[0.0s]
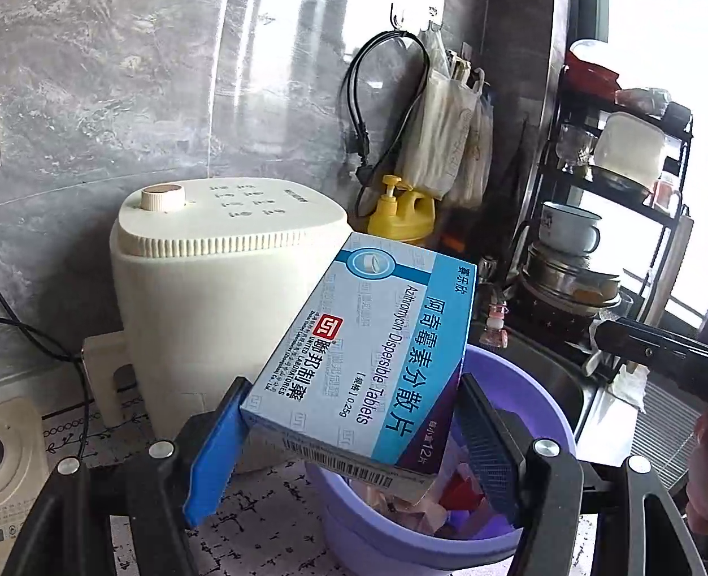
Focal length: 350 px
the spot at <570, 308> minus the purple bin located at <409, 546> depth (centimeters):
43
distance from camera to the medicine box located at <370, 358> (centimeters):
11
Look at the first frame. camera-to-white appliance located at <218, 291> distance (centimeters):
21
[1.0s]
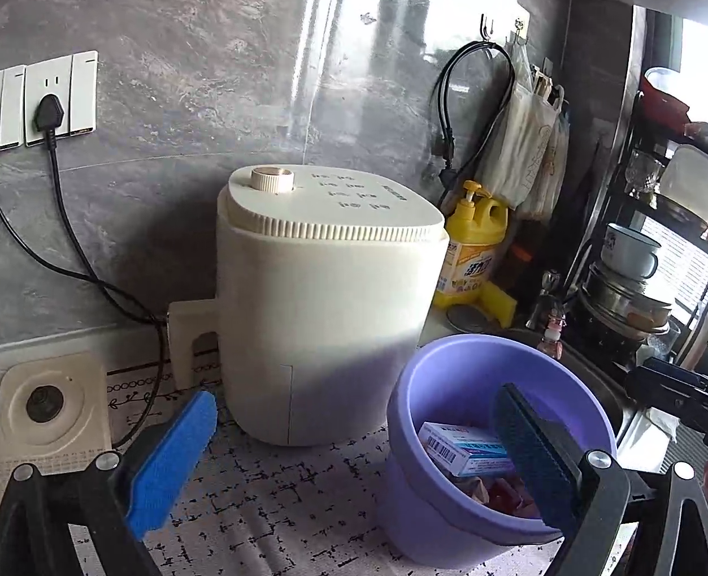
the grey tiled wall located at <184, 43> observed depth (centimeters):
27
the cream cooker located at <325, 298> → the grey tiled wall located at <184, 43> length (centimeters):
31
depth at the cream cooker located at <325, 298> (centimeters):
25
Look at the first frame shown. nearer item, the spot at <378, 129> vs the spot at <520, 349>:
spot at <378, 129>
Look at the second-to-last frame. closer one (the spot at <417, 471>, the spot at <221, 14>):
spot at <417, 471>
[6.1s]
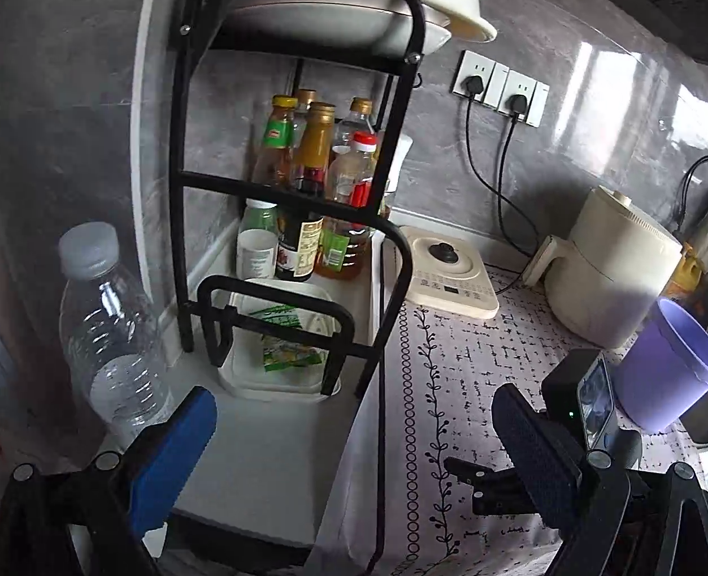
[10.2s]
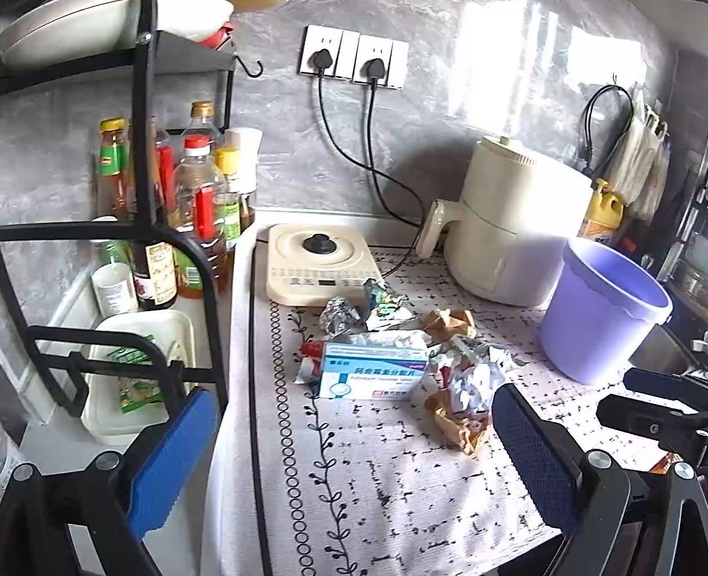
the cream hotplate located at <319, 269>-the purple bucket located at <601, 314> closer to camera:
purple bucket
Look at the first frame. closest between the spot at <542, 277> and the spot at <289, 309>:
spot at <289, 309>
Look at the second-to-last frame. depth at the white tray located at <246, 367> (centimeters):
34
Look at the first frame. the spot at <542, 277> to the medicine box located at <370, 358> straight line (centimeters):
61
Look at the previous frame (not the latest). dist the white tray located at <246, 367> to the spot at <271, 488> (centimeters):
13
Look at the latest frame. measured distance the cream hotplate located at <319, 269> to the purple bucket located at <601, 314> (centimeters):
40
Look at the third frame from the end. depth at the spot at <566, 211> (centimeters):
64
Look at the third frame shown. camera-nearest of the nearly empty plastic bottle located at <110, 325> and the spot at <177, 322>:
nearly empty plastic bottle located at <110, 325>
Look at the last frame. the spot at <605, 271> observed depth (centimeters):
47
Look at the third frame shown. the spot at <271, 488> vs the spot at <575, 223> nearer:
spot at <271, 488>
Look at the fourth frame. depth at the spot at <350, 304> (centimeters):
45
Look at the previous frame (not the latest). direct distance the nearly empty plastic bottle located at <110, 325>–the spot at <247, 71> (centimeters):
35
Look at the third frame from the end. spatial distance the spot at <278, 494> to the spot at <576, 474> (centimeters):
31
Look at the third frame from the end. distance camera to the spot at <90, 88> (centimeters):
23
